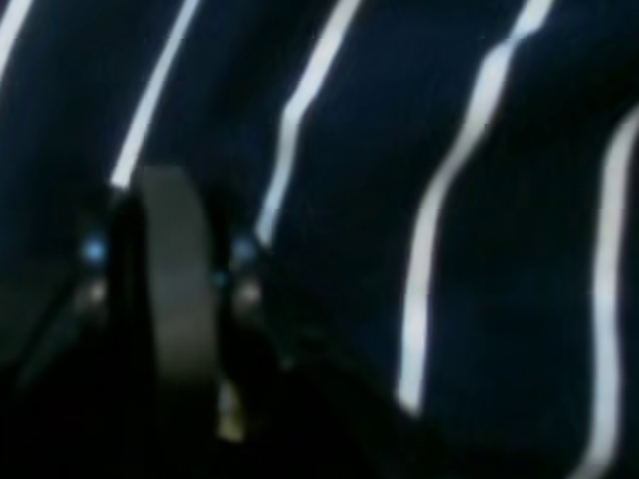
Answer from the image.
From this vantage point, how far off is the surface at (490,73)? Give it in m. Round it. Approximately 0.13 metres.
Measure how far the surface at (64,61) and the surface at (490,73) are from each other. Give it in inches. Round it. Just about 3 inches.
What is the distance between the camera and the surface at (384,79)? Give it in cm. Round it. That's 14 centimetres.
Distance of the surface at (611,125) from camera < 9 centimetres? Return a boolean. False
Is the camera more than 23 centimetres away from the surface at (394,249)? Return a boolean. False
